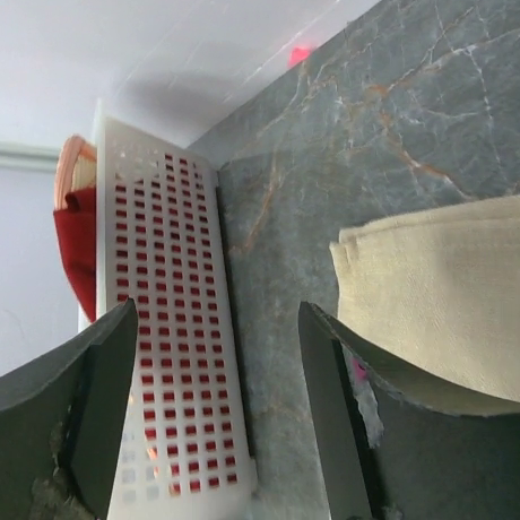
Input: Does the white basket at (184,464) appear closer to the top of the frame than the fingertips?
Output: No.
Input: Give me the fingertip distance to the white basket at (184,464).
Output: About 15.7 centimetres from the white basket at (184,464).
